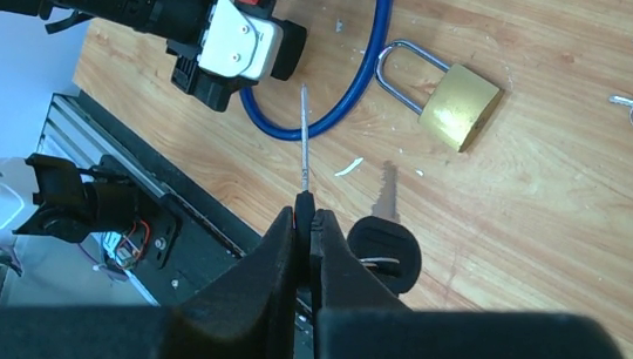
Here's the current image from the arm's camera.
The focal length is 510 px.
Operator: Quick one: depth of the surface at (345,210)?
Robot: About 46.4 cm
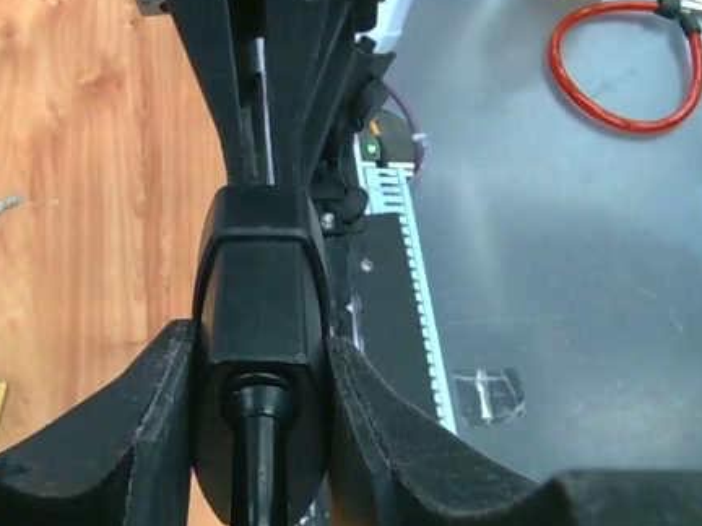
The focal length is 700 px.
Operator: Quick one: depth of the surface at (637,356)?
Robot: About 63.8 cm
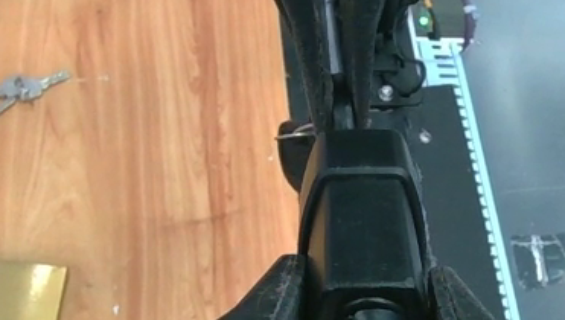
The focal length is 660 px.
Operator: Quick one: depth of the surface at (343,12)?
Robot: About 16.8 cm
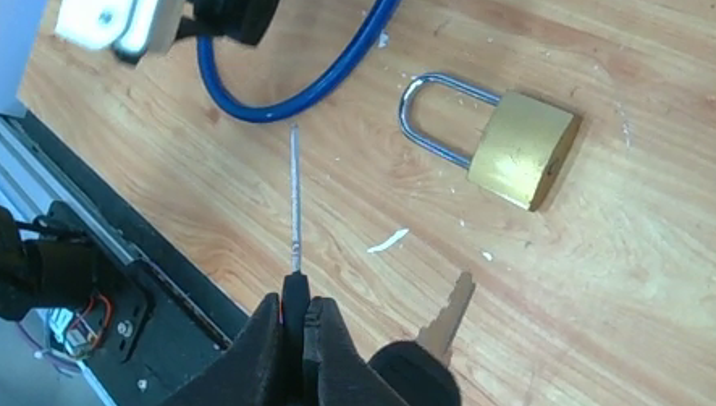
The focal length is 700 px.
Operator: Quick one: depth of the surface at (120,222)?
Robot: About 66.8 cm
